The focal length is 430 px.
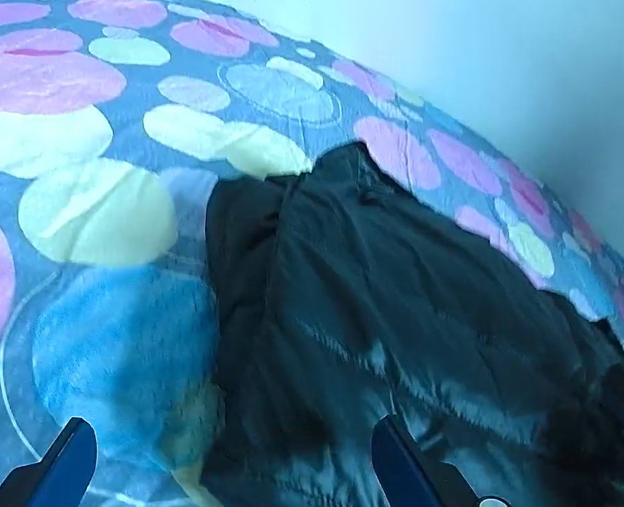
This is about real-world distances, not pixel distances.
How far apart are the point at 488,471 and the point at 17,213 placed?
0.27 meters

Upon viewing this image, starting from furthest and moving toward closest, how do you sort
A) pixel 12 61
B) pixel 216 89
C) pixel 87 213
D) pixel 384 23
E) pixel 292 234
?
pixel 384 23 → pixel 216 89 → pixel 12 61 → pixel 87 213 → pixel 292 234

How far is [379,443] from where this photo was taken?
0.343 ft

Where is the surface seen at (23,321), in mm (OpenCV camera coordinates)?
(-129, 27, 158)

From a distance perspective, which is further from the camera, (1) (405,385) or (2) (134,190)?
(2) (134,190)

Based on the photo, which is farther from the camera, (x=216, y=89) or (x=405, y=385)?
(x=216, y=89)

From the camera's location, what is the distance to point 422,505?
7.8 centimetres

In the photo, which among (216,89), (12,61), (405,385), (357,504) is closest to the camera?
(357,504)

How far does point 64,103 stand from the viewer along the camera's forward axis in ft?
0.98

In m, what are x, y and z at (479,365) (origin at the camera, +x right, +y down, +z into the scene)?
(0.077, 0.047, 0.178)

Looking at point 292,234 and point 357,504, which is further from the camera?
point 292,234

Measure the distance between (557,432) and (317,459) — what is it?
13.8cm

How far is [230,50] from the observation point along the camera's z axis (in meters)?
0.55

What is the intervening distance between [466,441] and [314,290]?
0.09 metres

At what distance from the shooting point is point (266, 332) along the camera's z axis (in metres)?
0.15

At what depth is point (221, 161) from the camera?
1.099ft

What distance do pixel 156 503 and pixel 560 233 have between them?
0.79m

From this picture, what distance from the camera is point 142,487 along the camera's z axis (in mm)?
135

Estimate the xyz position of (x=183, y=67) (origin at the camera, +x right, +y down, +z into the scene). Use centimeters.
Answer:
(-14.0, -22.4, 45.3)

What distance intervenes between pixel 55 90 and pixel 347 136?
12.73 inches

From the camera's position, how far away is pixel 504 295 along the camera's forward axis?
21.7cm

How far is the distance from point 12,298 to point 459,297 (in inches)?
8.54

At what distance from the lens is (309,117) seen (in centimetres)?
48.6
